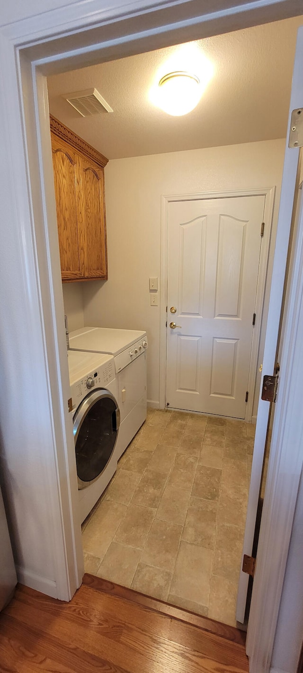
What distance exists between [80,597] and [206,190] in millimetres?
2685

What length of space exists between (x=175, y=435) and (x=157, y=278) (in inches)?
55.6

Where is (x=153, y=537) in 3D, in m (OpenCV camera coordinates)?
(0.01, 1.09, 1.46)

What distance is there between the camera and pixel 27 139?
0.77 metres

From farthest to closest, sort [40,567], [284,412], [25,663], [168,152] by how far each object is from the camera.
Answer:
1. [168,152]
2. [40,567]
3. [25,663]
4. [284,412]

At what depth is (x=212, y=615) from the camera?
112cm

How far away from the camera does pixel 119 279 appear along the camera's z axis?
2619 mm

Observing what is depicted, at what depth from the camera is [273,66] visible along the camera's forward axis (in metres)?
1.26

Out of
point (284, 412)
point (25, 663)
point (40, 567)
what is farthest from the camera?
point (40, 567)

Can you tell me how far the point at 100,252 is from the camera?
7.93 ft

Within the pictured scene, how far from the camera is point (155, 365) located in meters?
2.70

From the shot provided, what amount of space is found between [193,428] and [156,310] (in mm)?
1143

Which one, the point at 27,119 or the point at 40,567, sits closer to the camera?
the point at 27,119

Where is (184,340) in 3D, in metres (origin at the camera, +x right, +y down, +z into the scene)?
(0.32, 0.04, 2.57)

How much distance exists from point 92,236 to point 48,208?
147 centimetres

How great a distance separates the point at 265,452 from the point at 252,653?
716 millimetres

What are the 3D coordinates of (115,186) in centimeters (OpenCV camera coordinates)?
(-32, -135, 243)

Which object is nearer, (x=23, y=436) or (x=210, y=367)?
(x=23, y=436)

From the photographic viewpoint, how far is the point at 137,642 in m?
1.03

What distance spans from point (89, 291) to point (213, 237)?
1.29 meters

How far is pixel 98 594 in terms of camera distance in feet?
3.92

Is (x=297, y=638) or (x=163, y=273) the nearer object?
(x=297, y=638)

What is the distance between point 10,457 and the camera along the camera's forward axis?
3.54ft
